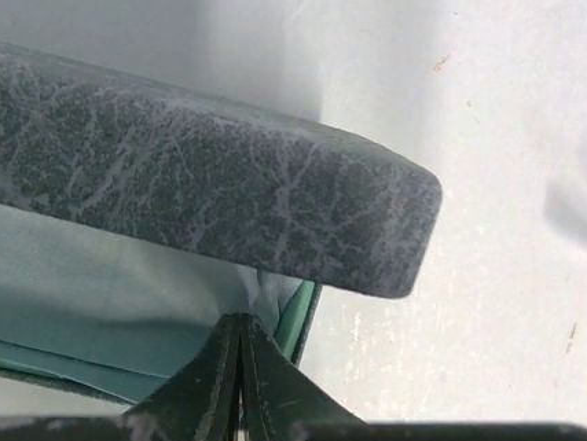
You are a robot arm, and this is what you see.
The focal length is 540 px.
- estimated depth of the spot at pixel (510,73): 152 mm
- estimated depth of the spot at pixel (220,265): 147 mm
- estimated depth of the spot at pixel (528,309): 163 mm
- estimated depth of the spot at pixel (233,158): 65 mm
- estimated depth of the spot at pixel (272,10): 144 mm
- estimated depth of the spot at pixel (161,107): 64 mm
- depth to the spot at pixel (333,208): 67 mm
